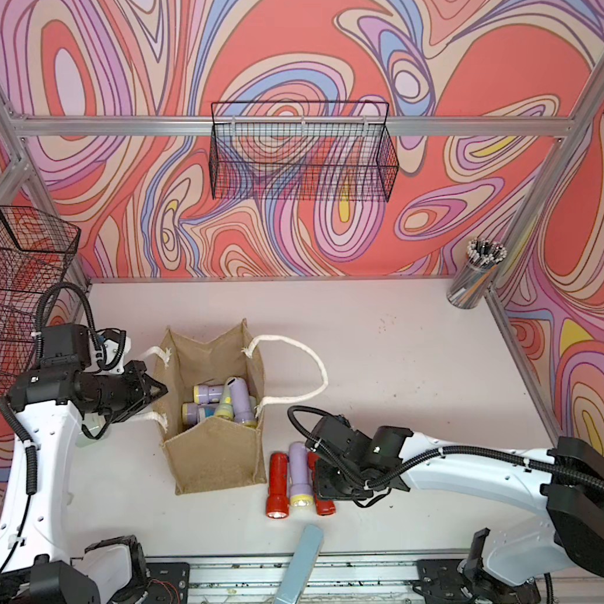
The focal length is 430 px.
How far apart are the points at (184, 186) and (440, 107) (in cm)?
59.7
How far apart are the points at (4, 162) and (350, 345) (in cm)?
88.6
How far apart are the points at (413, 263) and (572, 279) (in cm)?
39.8
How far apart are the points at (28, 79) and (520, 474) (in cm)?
106.5
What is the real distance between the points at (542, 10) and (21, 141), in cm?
104.5
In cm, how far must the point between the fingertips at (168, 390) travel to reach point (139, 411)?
7.8
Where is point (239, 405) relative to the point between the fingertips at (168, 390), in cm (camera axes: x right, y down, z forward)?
12.1, 4.4, 9.1
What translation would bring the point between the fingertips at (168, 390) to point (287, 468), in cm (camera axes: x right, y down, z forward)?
21.7, 17.6, 10.9
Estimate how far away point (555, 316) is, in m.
0.998
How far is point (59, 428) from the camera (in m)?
0.483
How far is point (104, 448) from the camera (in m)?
0.919
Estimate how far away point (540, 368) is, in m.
1.057
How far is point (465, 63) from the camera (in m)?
0.847
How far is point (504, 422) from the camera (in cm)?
95.7
